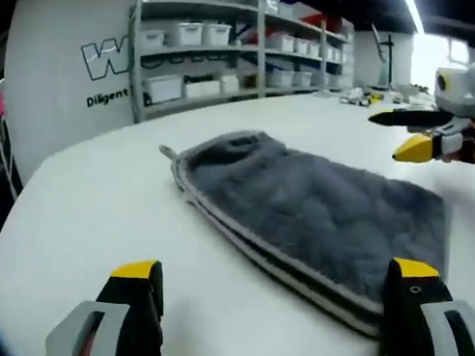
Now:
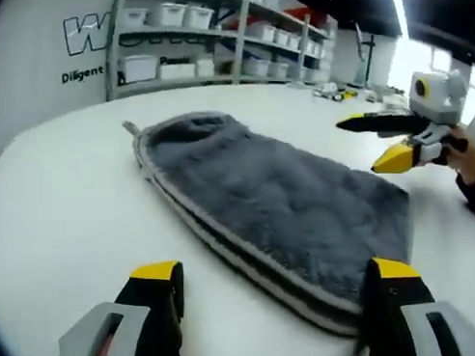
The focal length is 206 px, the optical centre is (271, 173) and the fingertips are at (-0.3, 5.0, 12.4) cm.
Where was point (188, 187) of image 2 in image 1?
[233, 209]
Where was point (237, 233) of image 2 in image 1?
[285, 252]
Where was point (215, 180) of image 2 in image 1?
[259, 201]
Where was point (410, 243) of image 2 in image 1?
[447, 247]
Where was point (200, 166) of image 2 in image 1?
[242, 187]
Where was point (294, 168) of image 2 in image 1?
[334, 182]
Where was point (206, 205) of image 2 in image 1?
[253, 226]
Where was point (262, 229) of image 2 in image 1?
[308, 245]
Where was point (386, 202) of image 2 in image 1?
[422, 208]
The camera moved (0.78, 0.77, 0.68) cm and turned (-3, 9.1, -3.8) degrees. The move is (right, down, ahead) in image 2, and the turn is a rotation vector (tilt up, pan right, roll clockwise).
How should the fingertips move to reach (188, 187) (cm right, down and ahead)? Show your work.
Match in image 1: (233, 209)
Lens distortion: small
With the camera's turn undone = (233, 209) rotated by (3, -9.1, 3.8) degrees = (196, 196)
Disparity in y = 196 - 187 = 9 px, too small to triangulate
Estimated depth ~ 17.5 cm
Right of the camera ~ -7.5 cm
Down from the camera ~ 1.3 cm
From the fingertips = (right, down, depth) - fingertips = (-7.5, 1.3, 17.5) - (-0.3, 5.0, 12.4) = (-7.2, -3.7, 5.1) cm
Between the fingers? no
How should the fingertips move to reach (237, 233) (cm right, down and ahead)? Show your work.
Match in image 1: (285, 252)
Lens distortion: too large to triangulate
Estimated depth ~ 13.7 cm
Right of the camera ~ -2.4 cm
Down from the camera ~ 4.2 cm
From the fingertips = (right, down, depth) - fingertips = (-2.4, 4.2, 13.7) - (-0.3, 5.0, 12.4) = (-2.1, -0.8, 1.3) cm
Between the fingers? maybe
